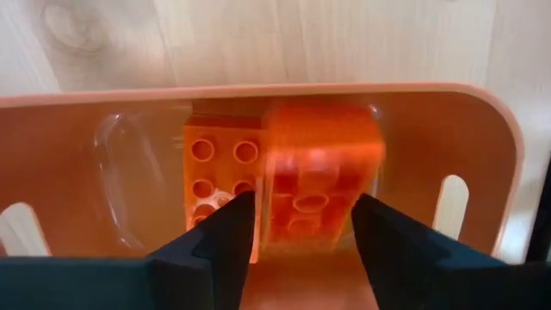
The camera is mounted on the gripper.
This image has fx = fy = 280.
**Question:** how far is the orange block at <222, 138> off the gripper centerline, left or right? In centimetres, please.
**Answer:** left: 3.0 centimetres

